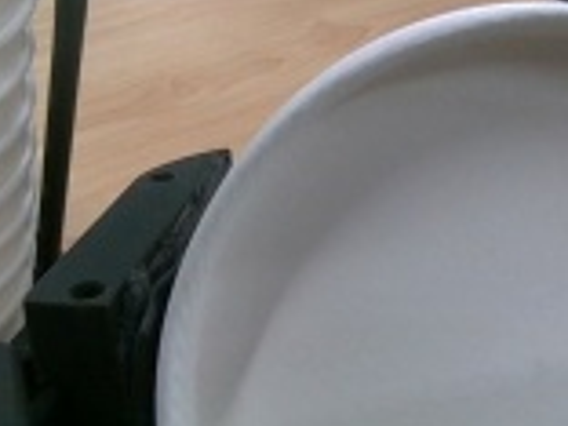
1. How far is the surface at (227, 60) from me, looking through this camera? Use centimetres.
Close to 38.9 cm.
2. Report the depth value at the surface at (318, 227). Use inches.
The camera is 2.9 in from the surface at (318, 227).
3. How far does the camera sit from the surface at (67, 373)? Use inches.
Close to 3.0 in.
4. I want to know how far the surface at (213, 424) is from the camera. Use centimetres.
Its depth is about 7.8 cm.
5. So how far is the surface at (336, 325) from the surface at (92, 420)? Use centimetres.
About 2.4 cm apart.
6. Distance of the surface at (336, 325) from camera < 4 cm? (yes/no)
No
